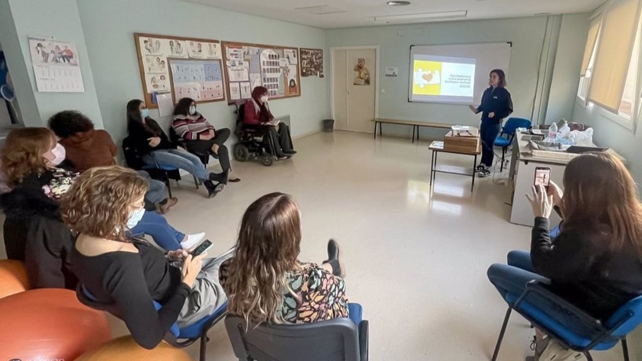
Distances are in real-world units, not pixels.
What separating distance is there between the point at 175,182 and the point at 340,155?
2728 mm

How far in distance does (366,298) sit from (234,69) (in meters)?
4.46

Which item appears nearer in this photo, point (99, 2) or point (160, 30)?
point (99, 2)

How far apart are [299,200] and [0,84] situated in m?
3.43

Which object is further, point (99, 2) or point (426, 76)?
point (426, 76)

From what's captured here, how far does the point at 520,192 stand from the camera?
3168 mm

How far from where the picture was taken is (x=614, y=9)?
154 inches

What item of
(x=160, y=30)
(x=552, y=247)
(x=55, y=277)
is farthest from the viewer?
(x=160, y=30)

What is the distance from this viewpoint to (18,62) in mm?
2752

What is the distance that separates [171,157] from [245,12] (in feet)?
9.61

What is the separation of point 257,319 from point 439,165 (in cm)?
438

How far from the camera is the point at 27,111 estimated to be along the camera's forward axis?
2.92 metres

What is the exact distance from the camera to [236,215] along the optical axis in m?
3.50

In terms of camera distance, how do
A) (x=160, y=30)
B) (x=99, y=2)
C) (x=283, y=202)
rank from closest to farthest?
(x=283, y=202) < (x=99, y=2) < (x=160, y=30)

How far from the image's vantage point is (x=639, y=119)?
2697 mm

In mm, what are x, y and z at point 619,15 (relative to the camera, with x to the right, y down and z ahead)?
(3261, -1797, 3623)

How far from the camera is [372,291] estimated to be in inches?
89.4

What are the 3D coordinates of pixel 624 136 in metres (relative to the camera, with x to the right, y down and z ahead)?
(2.79, -0.41, 3.05)

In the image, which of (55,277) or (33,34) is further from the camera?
(33,34)

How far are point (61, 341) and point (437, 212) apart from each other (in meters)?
3.15

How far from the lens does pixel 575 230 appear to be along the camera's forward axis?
4.11 ft

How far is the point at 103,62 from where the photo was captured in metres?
3.74

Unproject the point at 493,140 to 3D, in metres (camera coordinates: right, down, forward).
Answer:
(2.42, -0.56, 4.66)
